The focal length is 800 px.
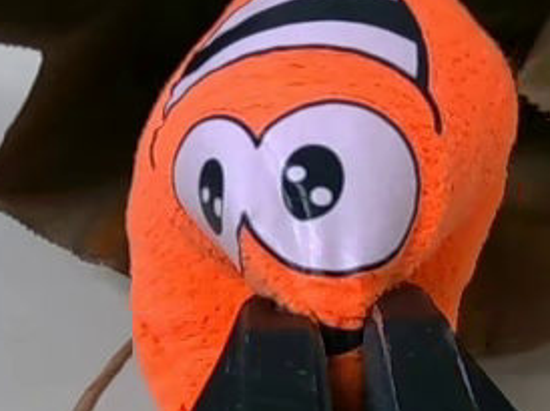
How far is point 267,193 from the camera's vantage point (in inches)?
3.49

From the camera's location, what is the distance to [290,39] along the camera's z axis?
0.105m

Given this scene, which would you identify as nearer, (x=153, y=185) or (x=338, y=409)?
(x=338, y=409)

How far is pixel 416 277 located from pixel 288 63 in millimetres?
31

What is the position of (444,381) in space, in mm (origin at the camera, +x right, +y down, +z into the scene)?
(15, 16, 72)

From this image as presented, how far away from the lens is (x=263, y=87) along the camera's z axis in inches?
3.81

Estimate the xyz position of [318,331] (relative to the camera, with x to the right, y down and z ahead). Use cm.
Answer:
(0.4, 1.3, 8.0)

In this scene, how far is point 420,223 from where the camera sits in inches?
3.43

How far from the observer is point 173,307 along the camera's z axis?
0.106 m

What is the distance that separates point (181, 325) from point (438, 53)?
50 mm

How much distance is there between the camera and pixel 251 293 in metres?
0.093

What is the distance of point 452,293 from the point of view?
0.103 m

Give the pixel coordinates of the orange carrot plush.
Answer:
(322, 173)

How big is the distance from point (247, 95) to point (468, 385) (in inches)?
1.75

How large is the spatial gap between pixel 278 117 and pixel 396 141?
0.014m

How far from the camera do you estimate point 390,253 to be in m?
0.085

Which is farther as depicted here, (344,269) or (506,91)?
(506,91)
